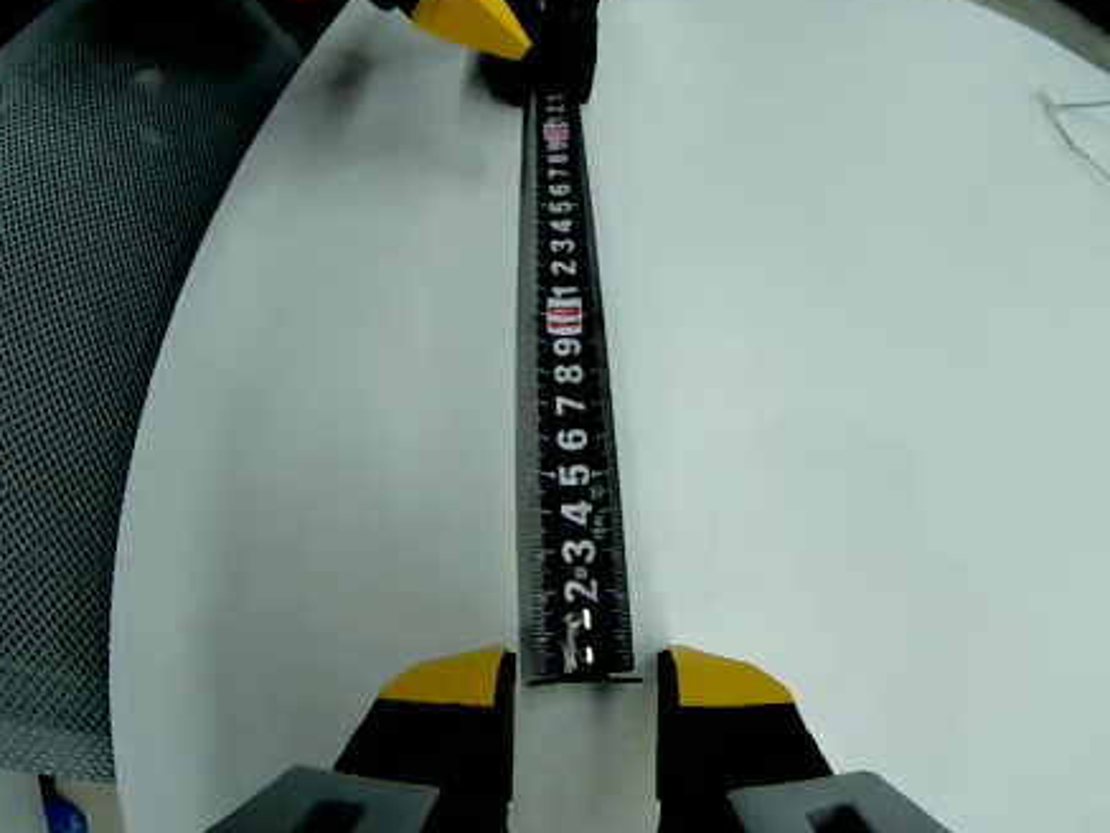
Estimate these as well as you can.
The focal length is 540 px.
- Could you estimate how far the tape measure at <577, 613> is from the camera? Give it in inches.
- approx. 4.5 inches
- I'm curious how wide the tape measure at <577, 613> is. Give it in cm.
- approx. 2.4 centimetres
